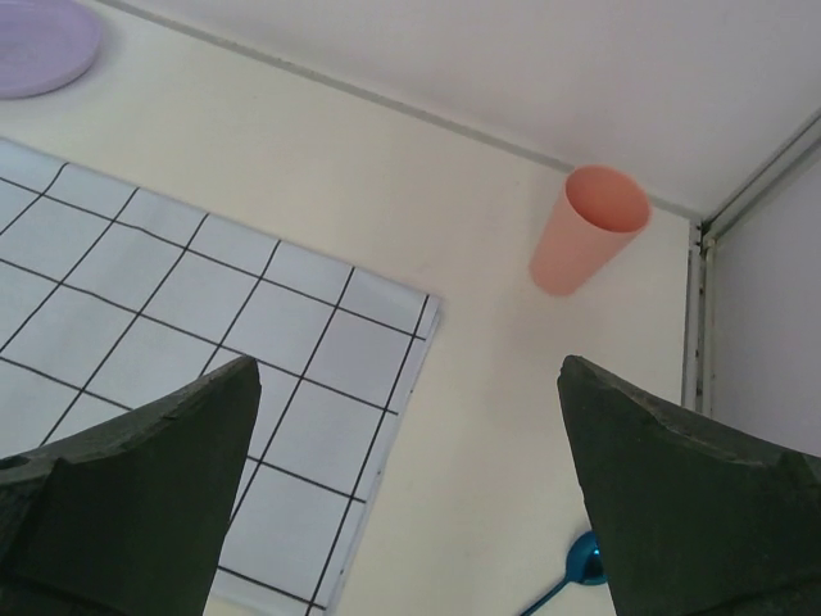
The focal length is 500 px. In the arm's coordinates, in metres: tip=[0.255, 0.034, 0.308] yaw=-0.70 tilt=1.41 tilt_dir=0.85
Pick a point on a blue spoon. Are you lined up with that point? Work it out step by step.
Blue spoon: pixel (588, 561)
Where the gripper would land, going straight down: (362, 508)
Error right in the image ~ 0.190 m
Error up in the image ~ -0.040 m
Image right, in the arm's axes = (cos(yaw), sin(yaw)) = (cos(-0.70), sin(-0.70)) = (0.765, -0.644)
Image up, in the arm's axes = (-sin(yaw), cos(yaw)) = (0.644, 0.765)
Move = error right * image right + error up * image up = 0.190 * (0.765, -0.644) + (-0.040) * (0.644, 0.765) = (0.120, -0.153) m
Goal = tip + move = (0.255, 0.034) + (0.120, -0.153) = (0.375, -0.119) m
Length of the move = sqrt(0.120**2 + (-0.153)**2) = 0.194 m
Lined up (within 0.02 m)? 0.194 >= 0.02, so no
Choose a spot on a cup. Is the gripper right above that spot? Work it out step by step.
Cup: pixel (588, 232)
Where the gripper would land, going straight down: (362, 508)
Error right in the image ~ 0.188 m
Error up in the image ~ 0.222 m
Image right, in the arm's axes = (cos(yaw), sin(yaw)) = (cos(-0.70), sin(-0.70)) = (0.765, -0.644)
Image up, in the arm's axes = (-sin(yaw), cos(yaw)) = (0.644, 0.765)
Move = error right * image right + error up * image up = 0.188 * (0.765, -0.644) + 0.222 * (0.644, 0.765) = (0.287, 0.049) m
Goal = tip + move = (0.255, 0.034) + (0.287, 0.049) = (0.542, 0.083) m
Length of the move = sqrt(0.287**2 + 0.049**2) = 0.291 m
Lined up (within 0.02 m)? 0.291 >= 0.02, so no
